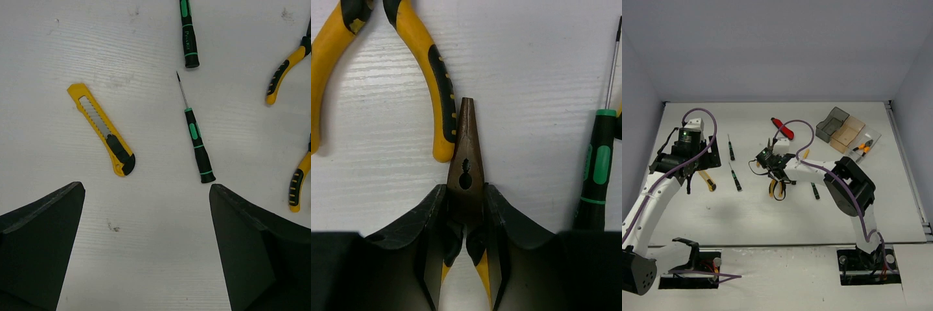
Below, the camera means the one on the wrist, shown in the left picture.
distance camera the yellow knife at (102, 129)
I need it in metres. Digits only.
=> 0.314
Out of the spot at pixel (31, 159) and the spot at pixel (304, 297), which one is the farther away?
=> spot at pixel (31, 159)
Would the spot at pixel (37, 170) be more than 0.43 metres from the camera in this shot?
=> No
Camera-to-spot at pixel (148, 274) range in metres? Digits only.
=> 0.342
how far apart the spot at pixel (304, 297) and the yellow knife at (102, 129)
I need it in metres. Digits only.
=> 0.281
